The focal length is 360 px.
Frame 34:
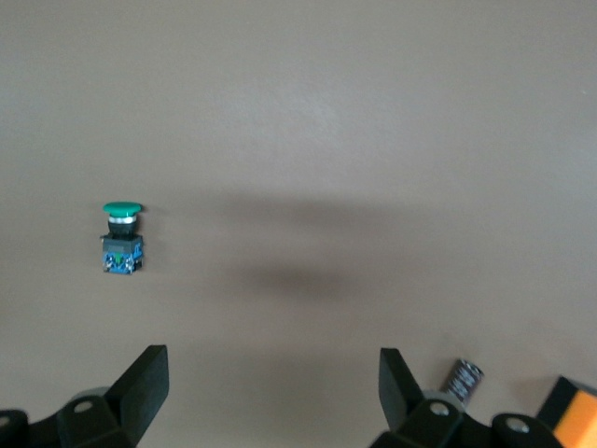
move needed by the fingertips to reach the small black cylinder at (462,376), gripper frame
Right by 20.8 centimetres, down by 15.4 centimetres and forward by 25.2 centimetres.
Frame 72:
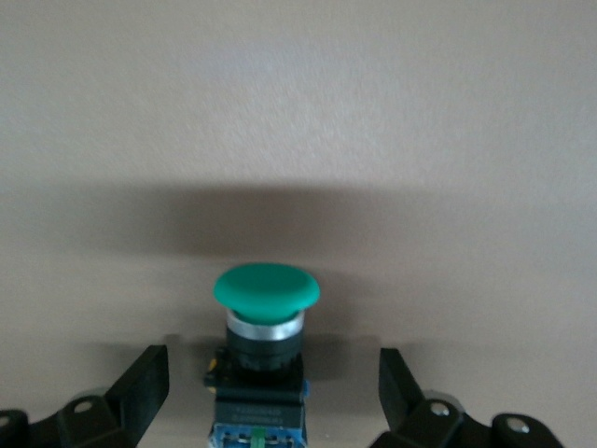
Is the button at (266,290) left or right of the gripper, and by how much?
Left by 0.2 centimetres.
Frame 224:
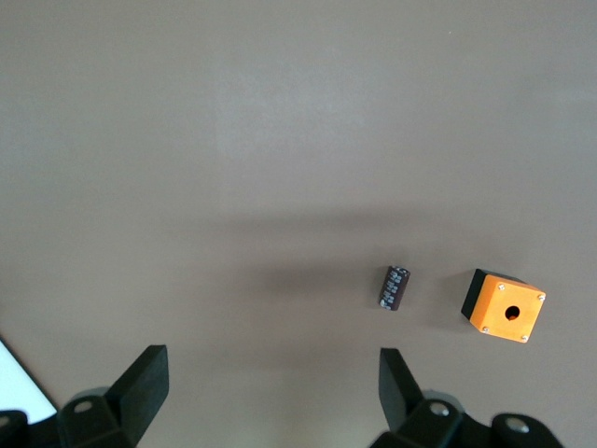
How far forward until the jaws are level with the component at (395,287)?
35.8 centimetres.
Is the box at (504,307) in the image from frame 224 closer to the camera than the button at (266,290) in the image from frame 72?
No.
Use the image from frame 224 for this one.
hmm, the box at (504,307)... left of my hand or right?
Right.
